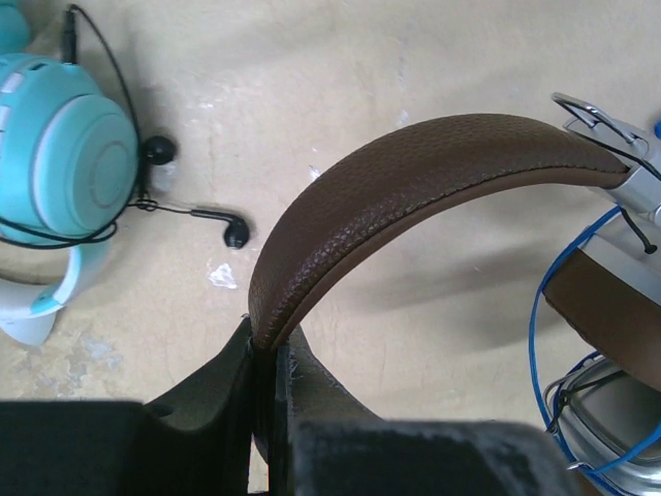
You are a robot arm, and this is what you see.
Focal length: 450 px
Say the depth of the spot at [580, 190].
24.7 cm
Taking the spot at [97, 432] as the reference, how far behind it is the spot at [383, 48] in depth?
19.2 cm
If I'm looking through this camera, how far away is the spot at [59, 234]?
19.4 cm
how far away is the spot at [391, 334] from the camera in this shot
28.3 cm
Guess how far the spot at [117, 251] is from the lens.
26.5 cm
